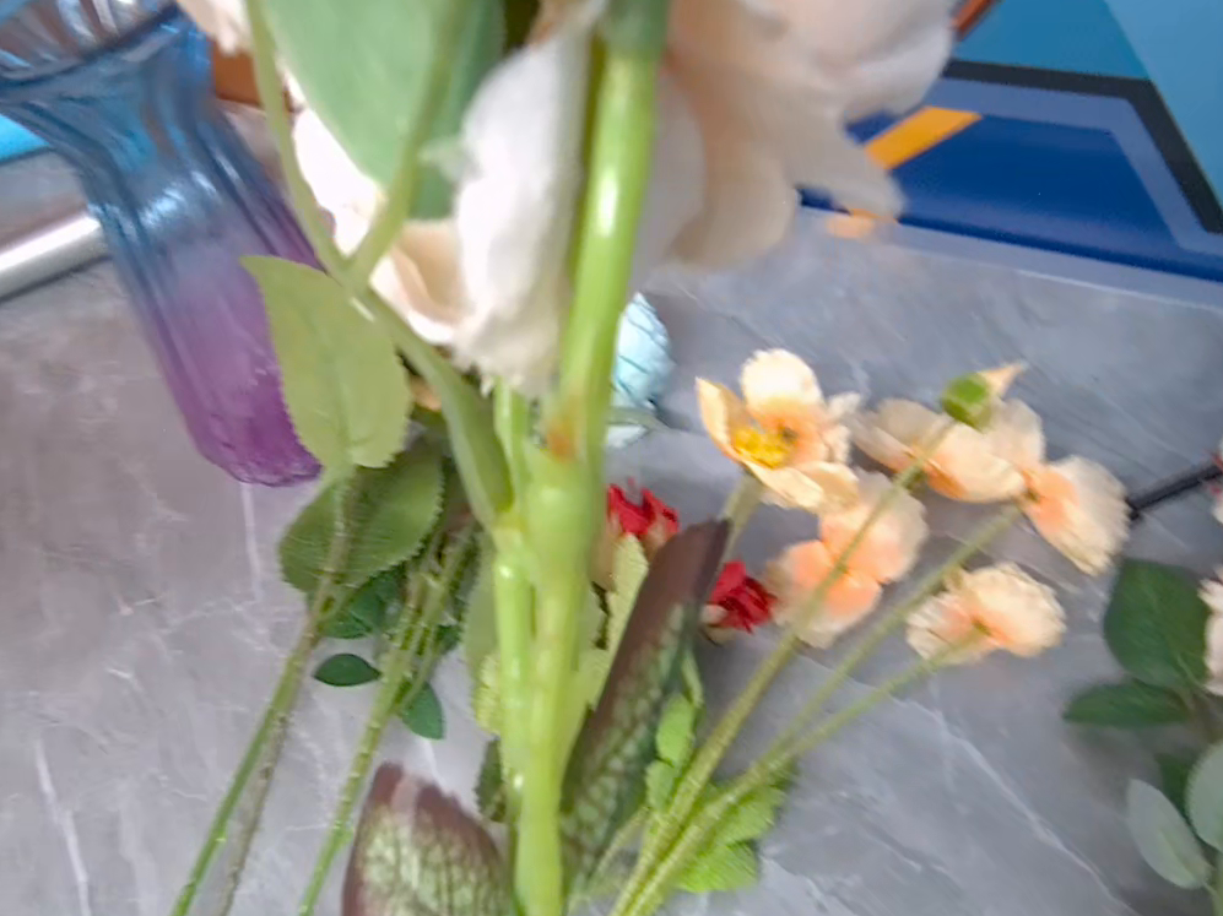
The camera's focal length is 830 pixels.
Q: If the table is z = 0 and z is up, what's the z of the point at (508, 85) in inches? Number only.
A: 12.0
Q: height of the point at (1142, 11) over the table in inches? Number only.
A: 4.1
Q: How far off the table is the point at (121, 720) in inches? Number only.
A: 0.0
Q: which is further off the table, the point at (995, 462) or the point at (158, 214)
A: point at (158, 214)
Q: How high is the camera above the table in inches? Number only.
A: 13.2
